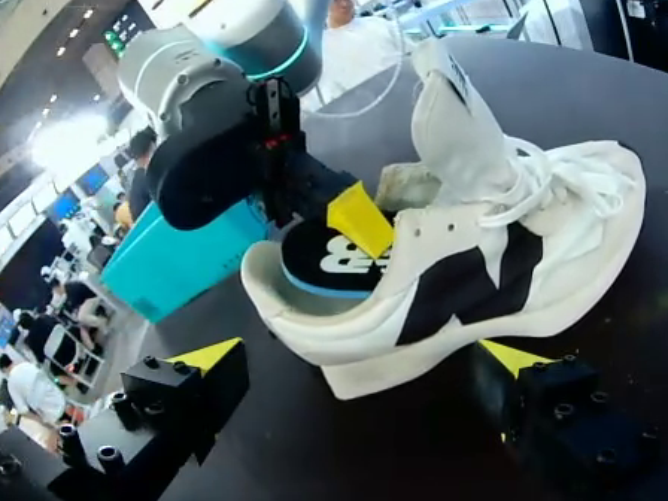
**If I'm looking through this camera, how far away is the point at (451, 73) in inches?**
~4.0 inches

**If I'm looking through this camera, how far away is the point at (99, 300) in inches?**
~150.6 inches

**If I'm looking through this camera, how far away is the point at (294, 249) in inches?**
~7.0 inches

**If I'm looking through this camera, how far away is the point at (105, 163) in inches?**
~211.8 inches

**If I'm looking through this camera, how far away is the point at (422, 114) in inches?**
~4.1 inches

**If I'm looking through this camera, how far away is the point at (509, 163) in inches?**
~5.0 inches

